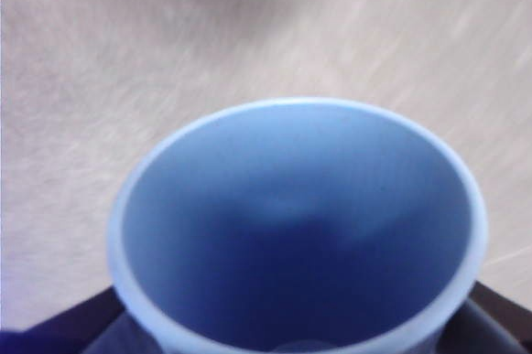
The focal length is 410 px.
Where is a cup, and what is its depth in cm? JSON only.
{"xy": [289, 231], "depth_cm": 13.2}
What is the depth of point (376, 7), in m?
0.298
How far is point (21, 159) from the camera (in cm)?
18.4
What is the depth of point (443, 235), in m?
0.091
